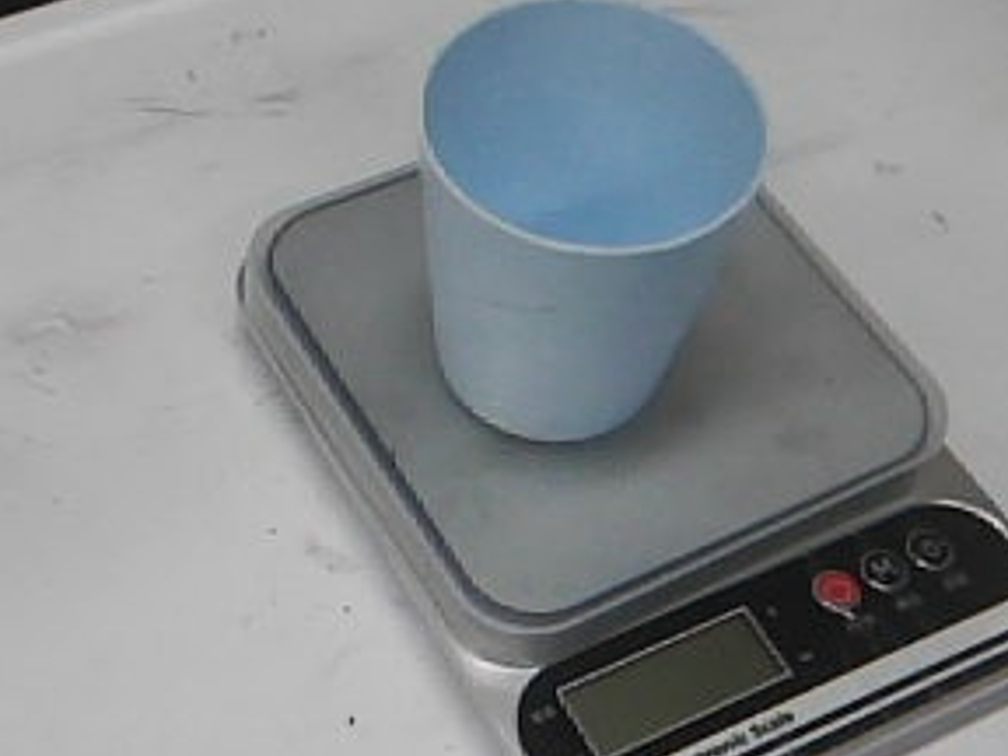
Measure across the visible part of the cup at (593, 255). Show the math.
Actual span ≈ 9.8 cm
Edge pixels: (593, 1), (593, 435)
Apparent span = 435 − 1 = 434 px
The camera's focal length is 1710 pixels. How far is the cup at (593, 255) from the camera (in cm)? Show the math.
Depth = focal length × actual span ÷ apparent span = 1710 × 9.8 ÷ 434 = 38.6 cm
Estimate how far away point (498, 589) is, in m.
0.401
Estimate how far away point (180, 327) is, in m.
0.486
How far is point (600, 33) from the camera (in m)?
0.387
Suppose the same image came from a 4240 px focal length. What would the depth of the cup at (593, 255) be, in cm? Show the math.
Depth = focal length × actual span ÷ apparent span = 4240 × 9.8 ÷ 434 = 95.7 cm
